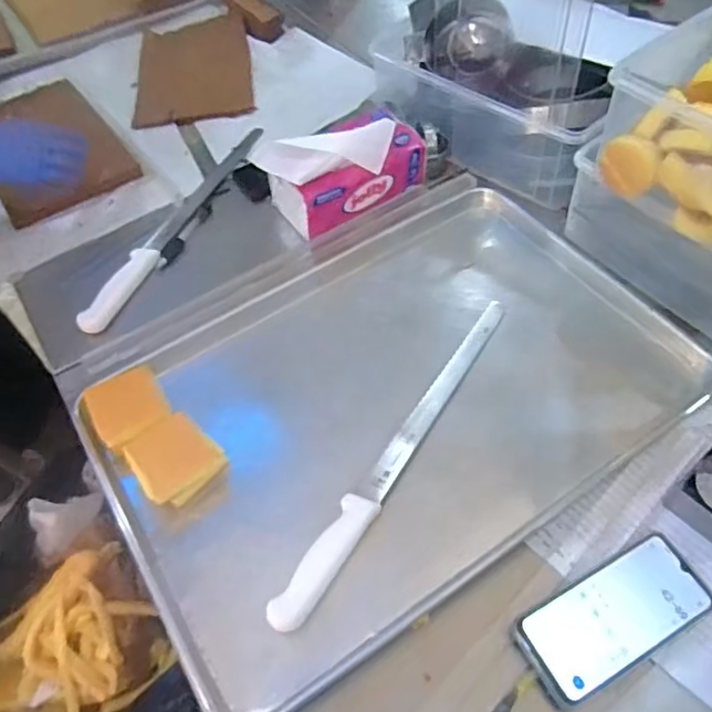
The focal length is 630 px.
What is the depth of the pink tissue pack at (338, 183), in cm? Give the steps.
Edges: (272, 202), (416, 129)
True size: about 22.1 cm
Size in pixels = sqrt((416 - 272)^2 + (202 - 129)^2) = 161 px
Distance = focal length * true size / size in pixels = 630 * 22.1 / 161 = 86.5 cm
